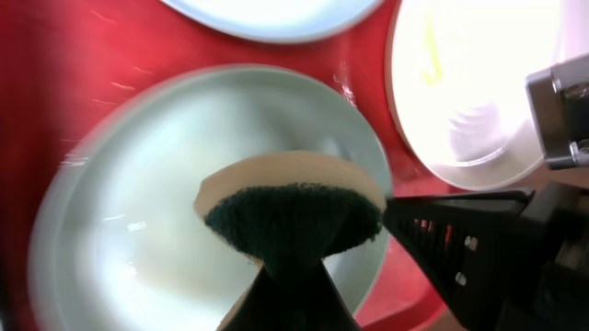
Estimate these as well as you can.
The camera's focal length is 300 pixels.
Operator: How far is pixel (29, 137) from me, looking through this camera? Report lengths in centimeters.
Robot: 12.0 centimeters from the camera.
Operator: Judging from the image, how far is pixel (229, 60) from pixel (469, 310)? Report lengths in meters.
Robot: They're about 0.168 meters apart.
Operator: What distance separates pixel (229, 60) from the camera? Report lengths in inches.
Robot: I'd estimate 5.9 inches.
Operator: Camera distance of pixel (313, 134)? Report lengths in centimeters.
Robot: 18.0 centimeters from the camera.
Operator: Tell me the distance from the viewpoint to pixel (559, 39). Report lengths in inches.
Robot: 10.6 inches.
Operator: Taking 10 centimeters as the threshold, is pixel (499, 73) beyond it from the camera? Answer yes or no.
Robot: Yes
